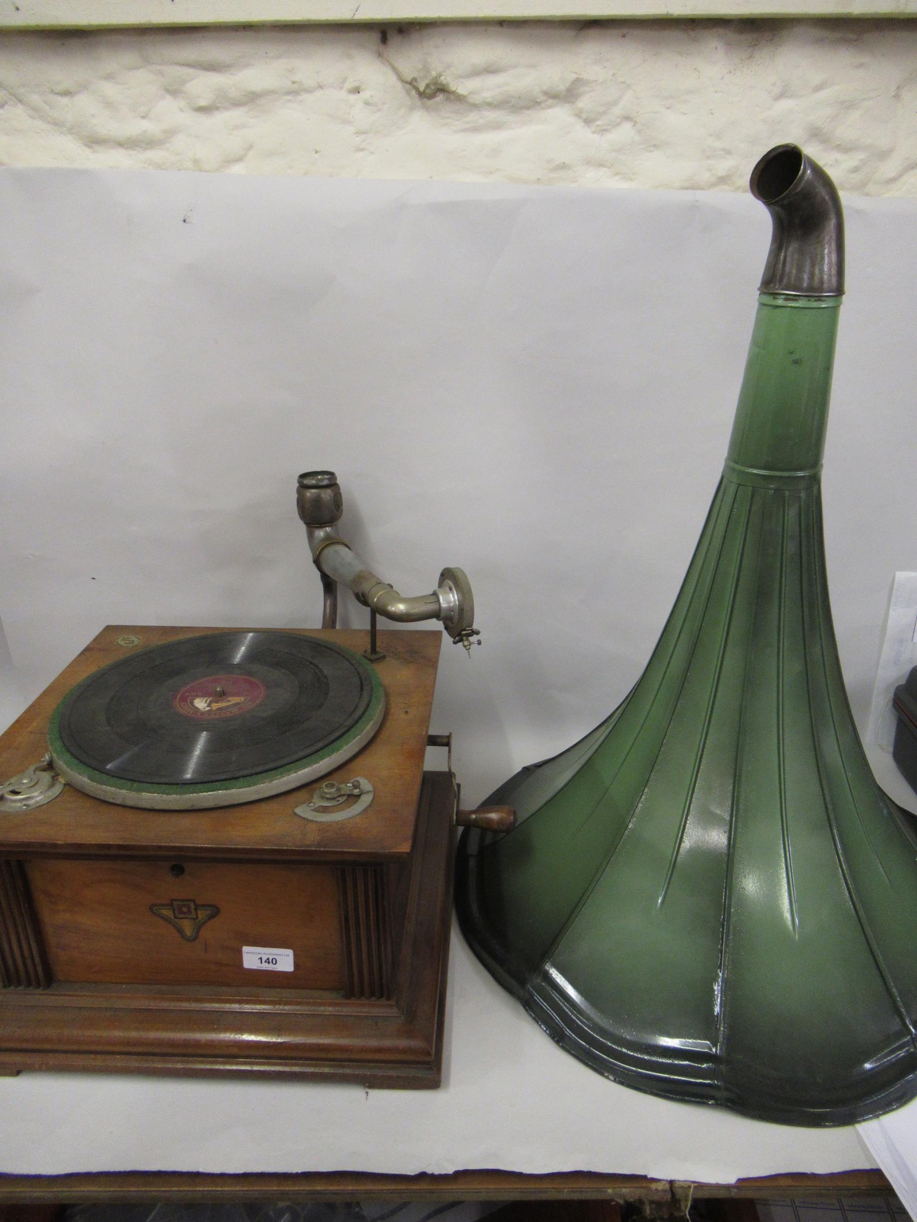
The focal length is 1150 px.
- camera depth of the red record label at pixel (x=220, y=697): 96.7 centimeters
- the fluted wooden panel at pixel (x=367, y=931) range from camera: 86.4 centimeters
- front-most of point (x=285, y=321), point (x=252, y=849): point (x=252, y=849)
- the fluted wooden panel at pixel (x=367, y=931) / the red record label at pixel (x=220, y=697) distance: 23.7 centimeters
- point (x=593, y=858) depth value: 95.4 centimeters
